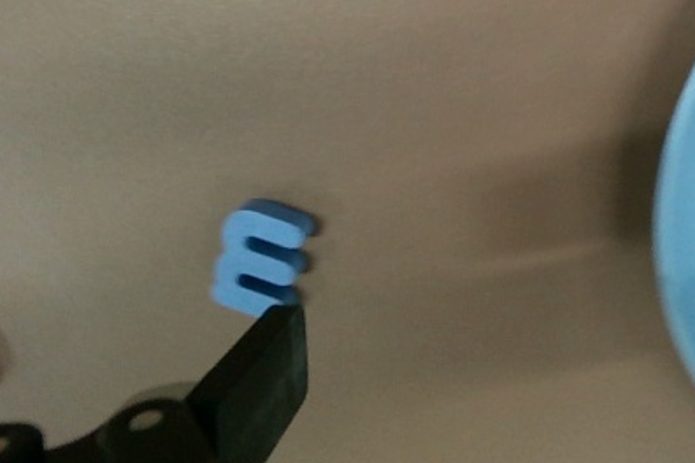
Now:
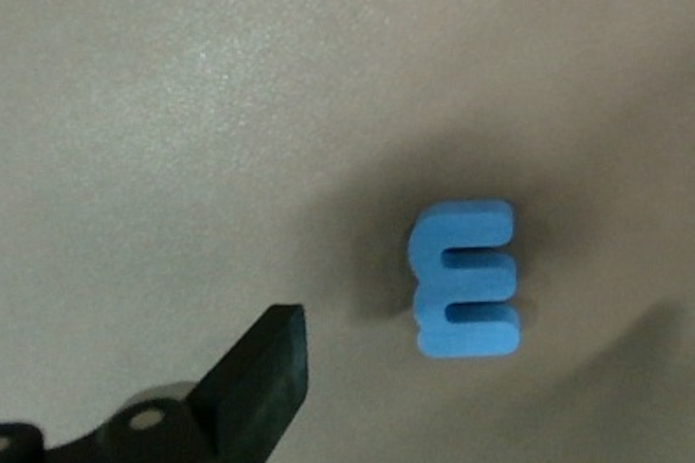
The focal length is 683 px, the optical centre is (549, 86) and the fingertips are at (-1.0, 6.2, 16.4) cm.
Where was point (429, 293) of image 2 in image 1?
[228, 260]
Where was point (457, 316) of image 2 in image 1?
[244, 283]
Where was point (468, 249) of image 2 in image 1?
[266, 242]
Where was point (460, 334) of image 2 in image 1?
[242, 296]
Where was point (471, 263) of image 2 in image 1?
[265, 252]
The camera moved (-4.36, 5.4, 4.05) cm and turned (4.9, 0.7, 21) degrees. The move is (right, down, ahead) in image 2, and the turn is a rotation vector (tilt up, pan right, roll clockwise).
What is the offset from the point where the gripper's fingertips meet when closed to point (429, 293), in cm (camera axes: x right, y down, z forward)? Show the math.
Match in image 1: (228, 260)
Lens distortion: small
Corrected for the turn = (228, 260) rotated by (-4.9, -0.7, -21) degrees = (305, 434)
Disparity in y = 434 - 293 = 141 px
Pixels from centre = 434 - 86 = 348 px
Depth = (focal length * move down - pixels from centre * move ahead) / disparity = (683 * 5.4 - 348 * 4.05) / 141 = (3688.2 - 1409.4) / 141 = 2278.8 / 141 = 16.2 cm
Right of the camera = (x - centre x) * depth / focal length = (429 - 549) * 16.2 / 683 = -2.8 cm
Down from the camera = (y - centre y) * depth / focal length = (293 - 86) * 16.2 / 683 = 4.9 cm
From the fingertips = (right, down, depth) - fingertips = (-2.8, 4.9, 16.2) - (-1.0, 6.2, 16.4) = (-1.8, -1.3, -0.2) cm
Would closing now pinch that exact spot? maybe
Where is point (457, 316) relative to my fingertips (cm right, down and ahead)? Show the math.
Match in image 1: (244, 283)
Lens distortion: small
Corrected for the turn = (244, 283) rotated by (-4.9, -0.7, -21) degrees = (329, 451)
Disparity in y = 451 - 316 = 135 px
Pixels from centre = 451 - 86 = 365 px
Depth = (focal length * move down - pixels from centre * move ahead) / disparity = (683 * 5.4 - 365 * 4.05) / 135 = (3688.2 - 1478.25) / 135 = 2209.95 / 135 = 16.4 cm
Right of the camera = (x - centre x) * depth / focal length = (457 - 549) * 16.4 / 683 = -2.2 cm
Down from the camera = (y - centre y) * depth / focal length = (316 - 86) * 16.4 / 683 = 5.5 cm
From the fingertips = (right, down, depth) - fingertips = (-2.2, 5.5, 16.4) - (-1.0, 6.2, 16.4) = (-1.2, -0.7, 0.0) cm
Would closing now pinch that exact spot? yes
